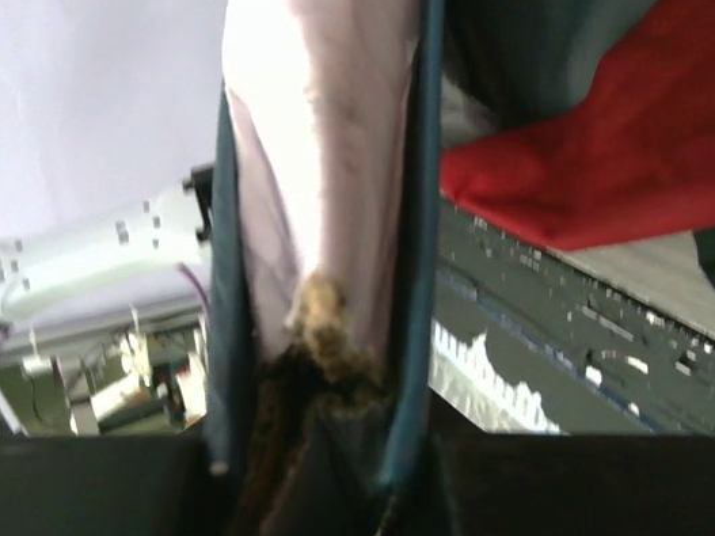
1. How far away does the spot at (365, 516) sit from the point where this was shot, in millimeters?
Approx. 79 millimeters
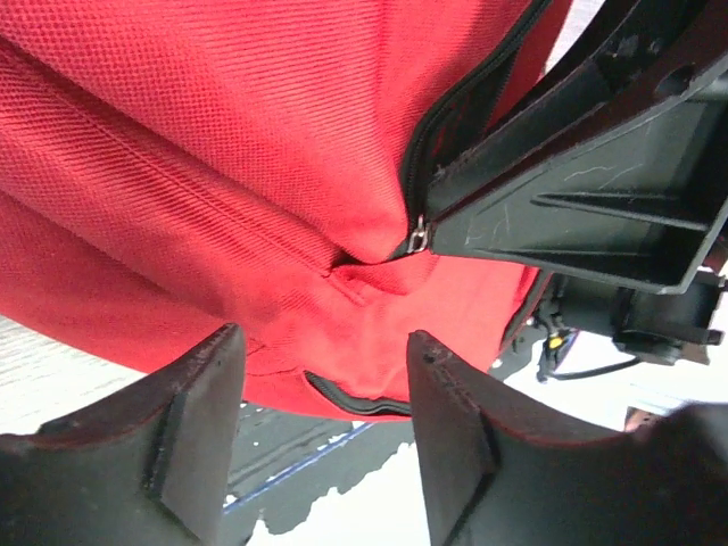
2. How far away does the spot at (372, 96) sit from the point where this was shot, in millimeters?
Approx. 139 millimeters
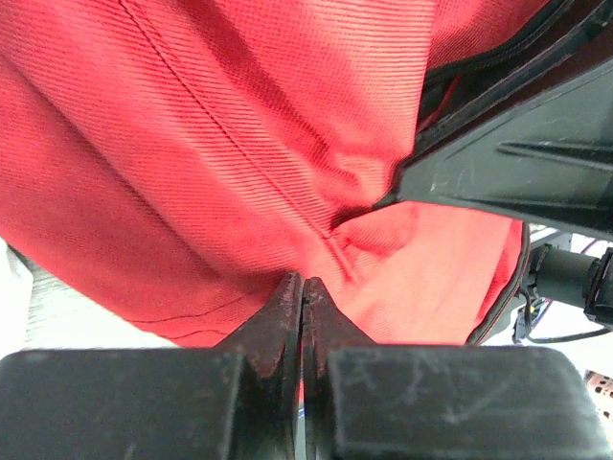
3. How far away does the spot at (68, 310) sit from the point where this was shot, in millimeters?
Approx. 187 millimeters
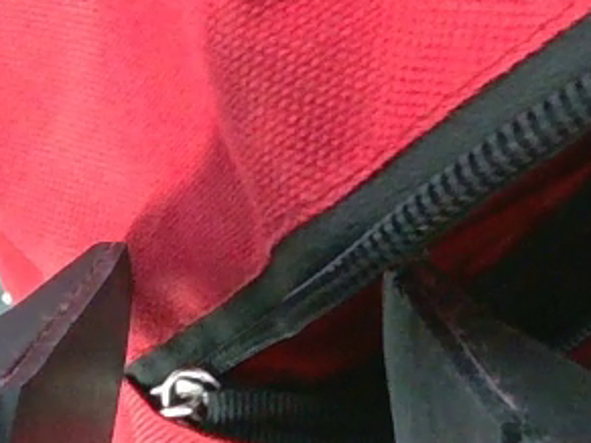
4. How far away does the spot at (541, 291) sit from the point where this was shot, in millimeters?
Approx. 125 millimeters
